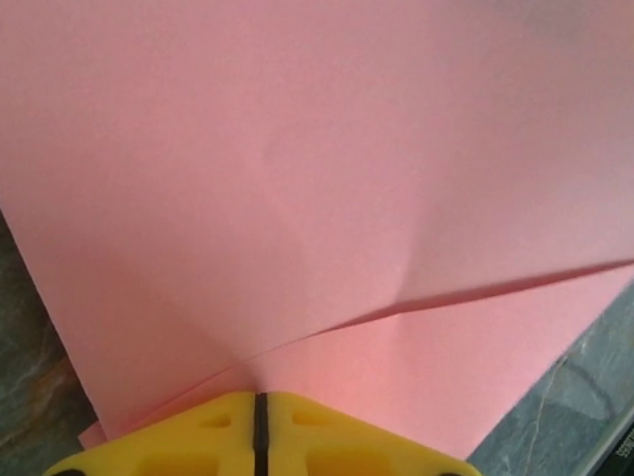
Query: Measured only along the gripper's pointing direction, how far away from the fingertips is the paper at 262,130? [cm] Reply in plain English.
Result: Along where the gripper points, the separation between its tips and the paper at 262,130 is 3.0cm.
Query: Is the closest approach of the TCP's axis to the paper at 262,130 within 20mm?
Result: no
